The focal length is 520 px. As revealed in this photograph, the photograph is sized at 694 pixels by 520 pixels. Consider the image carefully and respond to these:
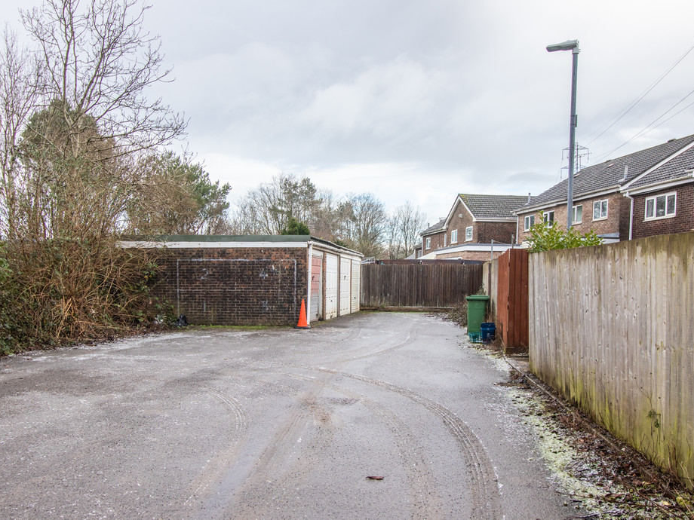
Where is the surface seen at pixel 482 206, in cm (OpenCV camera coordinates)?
(1010, -397, 3873)

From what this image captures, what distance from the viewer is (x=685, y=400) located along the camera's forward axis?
354 cm

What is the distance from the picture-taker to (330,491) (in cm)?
377

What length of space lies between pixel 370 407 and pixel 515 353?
16.7 feet

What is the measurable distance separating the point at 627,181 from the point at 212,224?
86.2ft

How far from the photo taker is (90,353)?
1038 centimetres

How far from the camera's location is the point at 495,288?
577 inches

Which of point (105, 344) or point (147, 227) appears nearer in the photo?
point (105, 344)

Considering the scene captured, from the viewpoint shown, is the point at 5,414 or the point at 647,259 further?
the point at 5,414

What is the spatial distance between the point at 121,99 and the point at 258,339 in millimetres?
10813

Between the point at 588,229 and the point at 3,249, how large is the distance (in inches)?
1053

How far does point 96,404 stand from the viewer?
6201mm

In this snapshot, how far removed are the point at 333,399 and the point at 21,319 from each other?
7.94 metres

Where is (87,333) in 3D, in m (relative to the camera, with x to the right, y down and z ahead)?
(-6.18, 1.75, 12.28)

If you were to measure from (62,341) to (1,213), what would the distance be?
336 centimetres

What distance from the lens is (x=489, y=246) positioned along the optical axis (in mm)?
35886

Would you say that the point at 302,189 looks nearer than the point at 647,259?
No

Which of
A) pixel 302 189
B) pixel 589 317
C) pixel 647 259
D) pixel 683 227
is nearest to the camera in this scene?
pixel 647 259

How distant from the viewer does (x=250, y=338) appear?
13.0 meters

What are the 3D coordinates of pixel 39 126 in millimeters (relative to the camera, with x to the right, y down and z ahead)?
(-10503, -4574, 17627)

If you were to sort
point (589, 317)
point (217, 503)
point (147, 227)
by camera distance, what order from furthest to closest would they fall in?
point (147, 227), point (589, 317), point (217, 503)

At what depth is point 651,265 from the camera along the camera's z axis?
4.10 metres

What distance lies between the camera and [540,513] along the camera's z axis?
11.3ft
